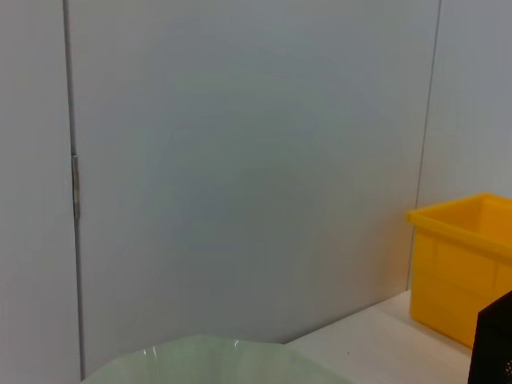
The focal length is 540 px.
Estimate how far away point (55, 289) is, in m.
0.376
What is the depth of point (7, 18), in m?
0.320
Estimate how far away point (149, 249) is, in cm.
41.4
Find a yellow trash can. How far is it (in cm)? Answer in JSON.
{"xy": [462, 264], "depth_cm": 50.9}
